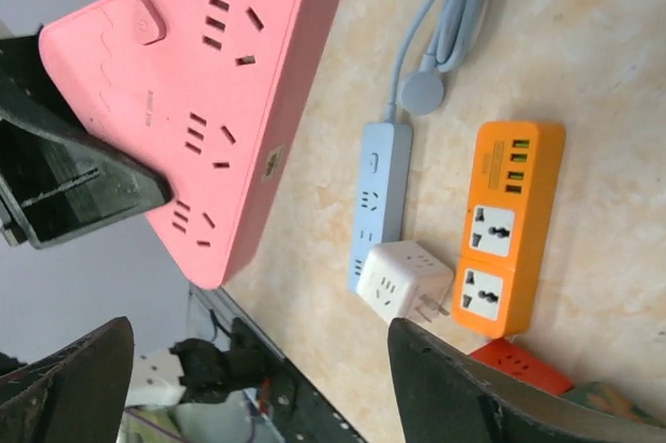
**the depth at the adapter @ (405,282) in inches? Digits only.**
15.5

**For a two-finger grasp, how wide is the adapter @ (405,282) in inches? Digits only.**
2.9

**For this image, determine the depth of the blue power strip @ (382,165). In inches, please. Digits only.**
17.5

